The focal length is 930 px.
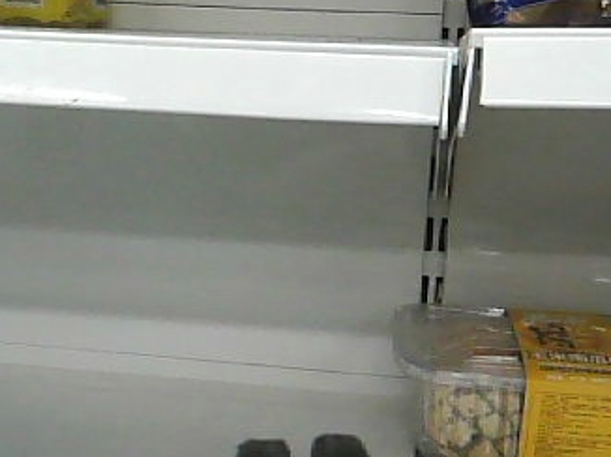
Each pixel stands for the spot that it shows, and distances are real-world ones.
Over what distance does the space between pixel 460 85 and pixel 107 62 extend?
148 millimetres

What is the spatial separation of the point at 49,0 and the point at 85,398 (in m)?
0.327

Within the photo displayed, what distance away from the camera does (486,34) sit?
370mm

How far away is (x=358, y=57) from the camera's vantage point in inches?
15.17

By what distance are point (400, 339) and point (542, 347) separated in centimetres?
10.2

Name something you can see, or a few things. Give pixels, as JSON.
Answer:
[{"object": "clear snack tub", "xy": [568, 399]}]

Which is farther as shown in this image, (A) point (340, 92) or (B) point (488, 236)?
(B) point (488, 236)

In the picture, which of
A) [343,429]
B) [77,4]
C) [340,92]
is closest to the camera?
[340,92]

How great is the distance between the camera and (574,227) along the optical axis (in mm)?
732

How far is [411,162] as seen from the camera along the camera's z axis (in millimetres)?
742

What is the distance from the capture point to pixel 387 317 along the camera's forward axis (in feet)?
2.532

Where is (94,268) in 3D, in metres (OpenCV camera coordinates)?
(-0.183, 0.035, 0.804)

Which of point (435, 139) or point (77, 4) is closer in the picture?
point (77, 4)

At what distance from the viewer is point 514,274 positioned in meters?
0.745

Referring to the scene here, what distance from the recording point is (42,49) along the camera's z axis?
1.321 feet

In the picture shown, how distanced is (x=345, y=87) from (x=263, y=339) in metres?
0.438

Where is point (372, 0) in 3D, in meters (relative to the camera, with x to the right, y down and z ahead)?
(0.051, -0.174, 0.723)

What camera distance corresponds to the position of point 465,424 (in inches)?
24.74
